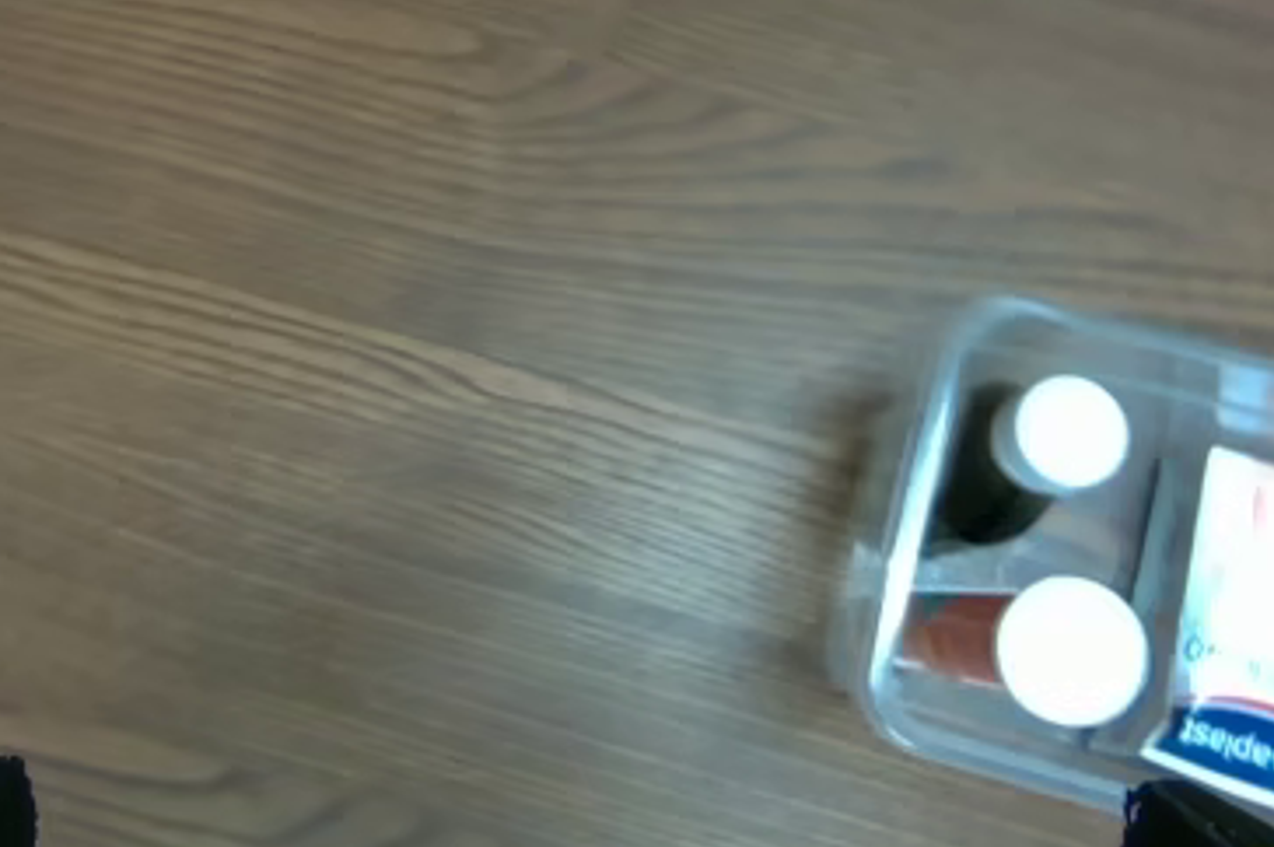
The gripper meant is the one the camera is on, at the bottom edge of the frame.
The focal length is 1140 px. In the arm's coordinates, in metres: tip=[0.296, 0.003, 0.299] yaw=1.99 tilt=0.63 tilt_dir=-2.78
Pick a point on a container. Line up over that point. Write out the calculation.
Container: pixel (1261, 579)
Where the gripper would land: (531, 666)
Error right in the picture ~ 0.236 m
Error up in the picture ~ 0.031 m
Picture right, in the arm's axes = (cos(yaw), sin(yaw)) = (cos(1.99), sin(1.99)) = (-0.407, 0.913)
Picture up, in the arm's axes = (-sin(yaw), cos(yaw)) = (-0.913, -0.407)
Move = error right * picture right + error up * picture up = 0.236 * (-0.407, 0.913) + 0.031 * (-0.913, -0.407) = (-0.124, 0.203) m
New position = tip + move = (0.296, 0.003) + (-0.124, 0.203) = (0.172, 0.206) m
Length of the move = sqrt((-0.124)**2 + 0.203**2) = 0.238 m
Already lined up (within 0.02 m)? 0.238 >= 0.02, so no
